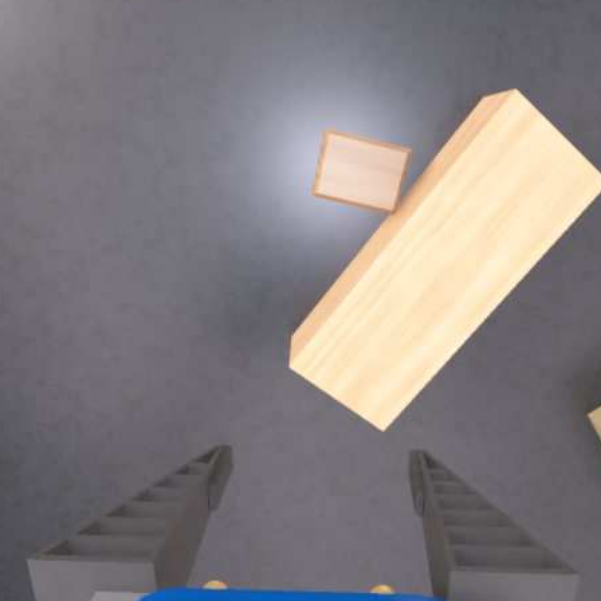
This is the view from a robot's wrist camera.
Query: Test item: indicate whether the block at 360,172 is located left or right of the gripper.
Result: right
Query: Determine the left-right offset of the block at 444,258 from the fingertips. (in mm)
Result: right: 41 mm
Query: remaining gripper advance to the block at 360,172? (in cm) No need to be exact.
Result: 4 cm
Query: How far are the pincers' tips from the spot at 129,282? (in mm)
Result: 104 mm
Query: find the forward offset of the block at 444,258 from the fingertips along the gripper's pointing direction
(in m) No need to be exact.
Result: 0.03 m
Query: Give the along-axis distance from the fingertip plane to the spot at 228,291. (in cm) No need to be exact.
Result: 5 cm
